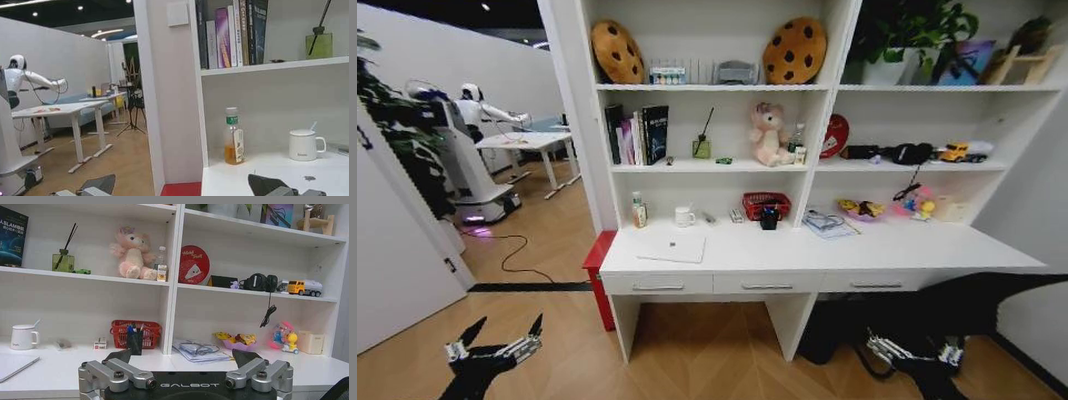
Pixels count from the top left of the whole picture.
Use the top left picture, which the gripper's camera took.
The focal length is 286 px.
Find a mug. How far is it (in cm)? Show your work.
Pixel: (306, 144)
Opposite edges: (308, 129), (308, 160)
Apparent size = 160 - 129 = 31 px
True size ≈ 10.2 cm
Distance from the camera = focal length * true size / apparent size = 286 * 10.2 / 31 = 94.1 cm
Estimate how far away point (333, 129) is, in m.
1.130
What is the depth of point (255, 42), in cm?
95.0
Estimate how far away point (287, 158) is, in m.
1.007
